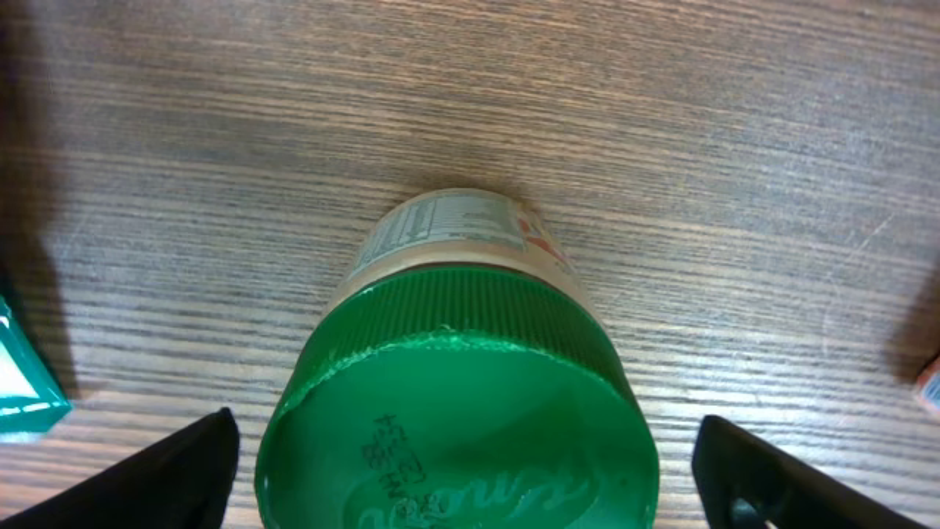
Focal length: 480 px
Looking at the wrist feed, should the fingers be moved up or down to point at the green ribbed lid @ (458, 420)?

up

